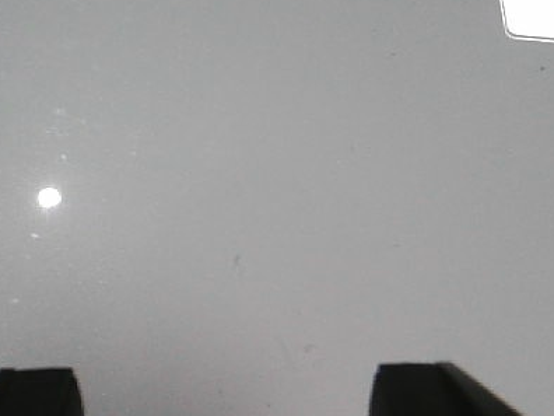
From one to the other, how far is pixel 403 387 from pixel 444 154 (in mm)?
344

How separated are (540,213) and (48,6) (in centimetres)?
34.3

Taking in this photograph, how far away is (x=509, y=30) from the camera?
49.5 centimetres

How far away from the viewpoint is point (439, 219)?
411 mm

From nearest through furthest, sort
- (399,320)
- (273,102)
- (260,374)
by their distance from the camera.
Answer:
1. (260,374)
2. (399,320)
3. (273,102)

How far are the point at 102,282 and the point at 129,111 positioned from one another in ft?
0.386

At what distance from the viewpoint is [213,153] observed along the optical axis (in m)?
0.418

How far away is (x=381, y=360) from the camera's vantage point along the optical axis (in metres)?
0.362

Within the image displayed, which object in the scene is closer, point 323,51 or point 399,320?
point 399,320

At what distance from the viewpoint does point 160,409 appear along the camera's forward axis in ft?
1.100

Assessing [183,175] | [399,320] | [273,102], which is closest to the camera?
[399,320]

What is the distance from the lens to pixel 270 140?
0.427 m

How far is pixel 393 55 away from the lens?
1.551ft

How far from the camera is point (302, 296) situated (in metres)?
0.376

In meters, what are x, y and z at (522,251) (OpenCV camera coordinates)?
(0.137, 0.025, 0.405)

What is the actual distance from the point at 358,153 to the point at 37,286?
20.5 centimetres

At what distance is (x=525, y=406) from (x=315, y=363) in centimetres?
10.6

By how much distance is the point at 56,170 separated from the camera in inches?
15.74

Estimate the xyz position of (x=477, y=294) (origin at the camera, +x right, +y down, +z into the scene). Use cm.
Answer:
(10.9, 4.7, 38.8)

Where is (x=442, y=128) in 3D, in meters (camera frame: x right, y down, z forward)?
(0.102, -0.049, 0.446)

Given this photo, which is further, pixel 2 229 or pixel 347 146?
pixel 347 146

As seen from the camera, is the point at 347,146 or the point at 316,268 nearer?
the point at 316,268

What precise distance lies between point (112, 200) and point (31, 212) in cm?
4.6
